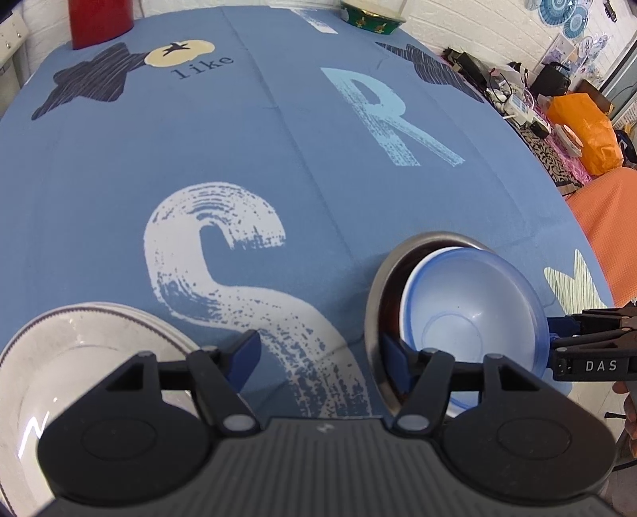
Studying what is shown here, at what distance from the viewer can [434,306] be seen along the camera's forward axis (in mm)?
176

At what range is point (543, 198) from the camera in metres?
0.356

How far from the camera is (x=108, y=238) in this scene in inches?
6.73

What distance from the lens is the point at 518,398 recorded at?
0.060 metres

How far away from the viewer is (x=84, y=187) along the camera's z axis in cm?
18.1

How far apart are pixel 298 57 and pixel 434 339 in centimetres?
40.3

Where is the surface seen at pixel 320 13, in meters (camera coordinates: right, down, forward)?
(-0.019, -0.583, 0.506)

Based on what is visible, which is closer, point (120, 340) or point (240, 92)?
point (120, 340)

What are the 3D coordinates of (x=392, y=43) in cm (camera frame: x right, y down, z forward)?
(13.4, -46.5, 48.9)

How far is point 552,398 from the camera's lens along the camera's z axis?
57mm

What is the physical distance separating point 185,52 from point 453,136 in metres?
0.394

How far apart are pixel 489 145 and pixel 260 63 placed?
0.343 m

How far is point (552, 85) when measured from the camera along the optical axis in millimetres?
906

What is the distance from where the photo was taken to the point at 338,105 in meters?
0.305

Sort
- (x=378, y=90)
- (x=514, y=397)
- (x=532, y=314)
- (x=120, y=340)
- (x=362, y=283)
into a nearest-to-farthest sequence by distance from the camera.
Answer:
(x=514, y=397) → (x=120, y=340) → (x=532, y=314) → (x=362, y=283) → (x=378, y=90)

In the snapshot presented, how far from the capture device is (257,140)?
24.7 cm

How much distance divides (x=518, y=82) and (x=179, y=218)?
3.730ft

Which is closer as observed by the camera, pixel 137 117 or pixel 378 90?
pixel 137 117

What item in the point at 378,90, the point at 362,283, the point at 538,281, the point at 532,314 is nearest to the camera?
the point at 532,314

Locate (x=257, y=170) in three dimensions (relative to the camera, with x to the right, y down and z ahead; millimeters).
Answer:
(-58, -77, 231)

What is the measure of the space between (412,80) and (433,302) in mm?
399

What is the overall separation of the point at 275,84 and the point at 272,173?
150mm

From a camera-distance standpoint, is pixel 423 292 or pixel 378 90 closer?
pixel 423 292
